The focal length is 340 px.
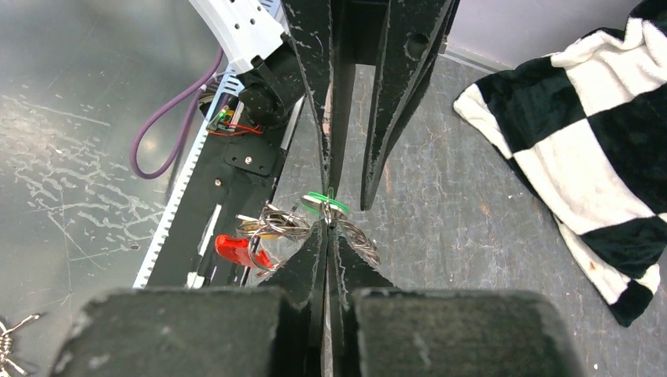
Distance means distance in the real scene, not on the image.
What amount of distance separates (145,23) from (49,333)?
445 millimetres

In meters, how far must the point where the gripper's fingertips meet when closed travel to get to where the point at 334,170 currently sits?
0.029

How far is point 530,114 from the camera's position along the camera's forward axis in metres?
0.547

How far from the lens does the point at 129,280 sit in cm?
42.3

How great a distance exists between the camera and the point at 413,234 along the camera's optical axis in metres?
0.518

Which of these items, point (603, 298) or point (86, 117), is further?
point (603, 298)

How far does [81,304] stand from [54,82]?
1.003 feet

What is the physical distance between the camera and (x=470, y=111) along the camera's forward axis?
0.581 meters

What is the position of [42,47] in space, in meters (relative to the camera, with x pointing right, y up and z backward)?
(-0.409, 0.202, -0.477)

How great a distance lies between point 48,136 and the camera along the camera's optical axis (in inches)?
17.59

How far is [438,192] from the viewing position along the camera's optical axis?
54.7cm

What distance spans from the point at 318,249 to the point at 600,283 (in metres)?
0.639

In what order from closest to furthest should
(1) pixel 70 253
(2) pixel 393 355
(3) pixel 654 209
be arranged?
(2) pixel 393 355, (1) pixel 70 253, (3) pixel 654 209

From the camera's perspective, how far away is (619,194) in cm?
47.2

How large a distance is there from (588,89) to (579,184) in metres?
0.139

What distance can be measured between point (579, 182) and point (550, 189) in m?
0.045

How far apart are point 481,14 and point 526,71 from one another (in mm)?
149

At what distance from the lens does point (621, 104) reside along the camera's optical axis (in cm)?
44.9

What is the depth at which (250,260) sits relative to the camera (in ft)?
0.644

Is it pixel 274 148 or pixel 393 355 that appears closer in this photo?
pixel 393 355

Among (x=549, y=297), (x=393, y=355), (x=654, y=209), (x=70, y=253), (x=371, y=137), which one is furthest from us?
(x=549, y=297)

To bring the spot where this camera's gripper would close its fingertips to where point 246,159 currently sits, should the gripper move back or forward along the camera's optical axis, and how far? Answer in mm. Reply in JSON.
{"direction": "forward", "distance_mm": 335}

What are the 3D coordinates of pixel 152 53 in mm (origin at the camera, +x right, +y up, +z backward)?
(-269, 206, -508)

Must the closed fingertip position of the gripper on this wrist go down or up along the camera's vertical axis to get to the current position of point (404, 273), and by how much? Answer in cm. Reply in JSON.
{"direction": "down", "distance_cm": 10.7}

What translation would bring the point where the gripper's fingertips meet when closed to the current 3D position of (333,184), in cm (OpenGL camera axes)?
(0.3, 1.9, -1.6)

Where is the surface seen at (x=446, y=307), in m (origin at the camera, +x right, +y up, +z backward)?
(0.011, -0.011, -0.033)
